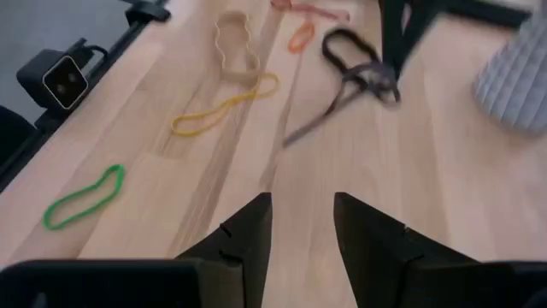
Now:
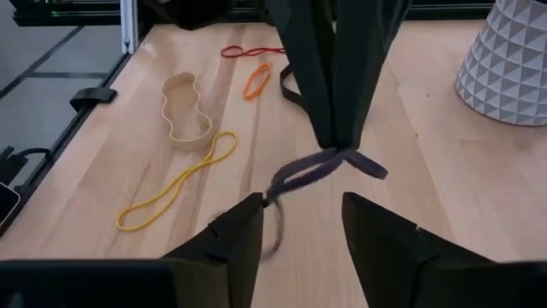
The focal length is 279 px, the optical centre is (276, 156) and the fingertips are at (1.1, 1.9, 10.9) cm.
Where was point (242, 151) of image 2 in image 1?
[282, 94]
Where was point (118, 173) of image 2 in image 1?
[171, 86]
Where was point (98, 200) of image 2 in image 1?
[154, 104]
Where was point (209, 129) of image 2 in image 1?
[257, 67]
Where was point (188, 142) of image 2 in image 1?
[236, 74]
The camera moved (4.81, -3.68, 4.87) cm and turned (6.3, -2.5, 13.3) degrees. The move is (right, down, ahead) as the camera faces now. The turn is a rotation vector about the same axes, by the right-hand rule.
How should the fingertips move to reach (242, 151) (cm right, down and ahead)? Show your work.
Same point in image 1: (282, 94)
Lens distortion: small
Without the rotation = (282, 94) rotated by (-6.3, 2.5, -13.3) degrees = (283, 124)
Disparity in x = 283 - 242 = 41 px
Pixels from centre = 283 - 276 = 7 px
Depth = (focal length × move right - pixels from centre × move ahead) / disparity = (279 × 4.81 - 7 × 4.87) / 41 = (1341.99 - 34.09) / 41 = 1307.9 / 41 = 31.9 cm
Right of the camera = (x - centre x) × depth / focal length = (242 - 276) × 31.9 / 279 = -3.9 cm
Down from the camera = (y - centre y) × depth / focal length = (151 - 156) × 31.9 / 279 = -0.6 cm
Offset = (right, down, depth) - fingertips = (-3.9, -0.6, 31.9) - (1.1, 1.9, 10.9) = (-5.0, -2.5, 21.0) cm
Would the fingertips close on that exact spot? no
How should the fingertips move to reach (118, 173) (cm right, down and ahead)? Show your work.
Same point in image 1: (171, 86)
Lens distortion: small
Without the rotation = (171, 86) rotated by (-6.3, 2.5, -13.3) degrees = (177, 142)
Disparity in x = 177 - 118 = 59 px
Pixels from centre = 177 - 276 = -99 px
Depth = (focal length × move right - pixels from centre × move ahead) / disparity = (279 × 4.81 - (-99) × 4.87) / 59 = (1341.99 - (-482.13)) / 59 = 1824.12 / 59 = 30.9 cm
Right of the camera ≈ -17.7 cm
Down from the camera ≈ 1.9 cm
Offset = (right, down, depth) - fingertips = (-17.7, 1.9, 30.9) - (1.1, 1.9, 10.9) = (-18.8, 0.0, 20.0) cm
Would the fingertips close on that exact spot? no
